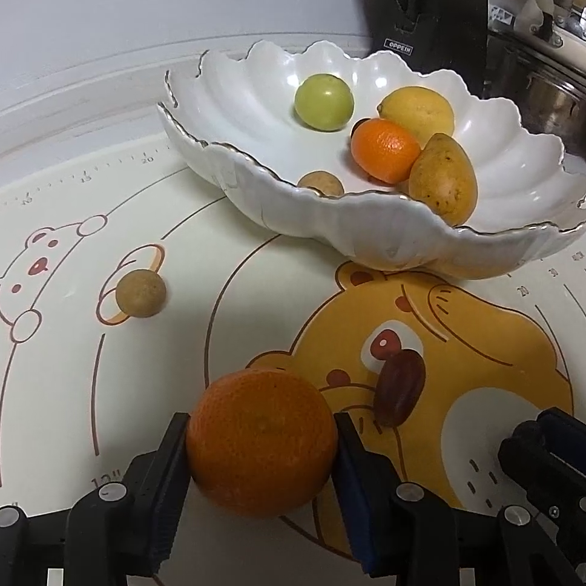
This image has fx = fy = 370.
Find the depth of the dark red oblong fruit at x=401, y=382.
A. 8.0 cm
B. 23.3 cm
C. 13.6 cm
C
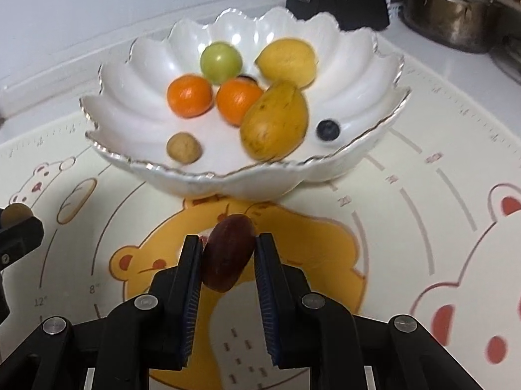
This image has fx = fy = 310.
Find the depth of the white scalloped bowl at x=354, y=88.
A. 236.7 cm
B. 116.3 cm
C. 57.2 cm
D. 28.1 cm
D
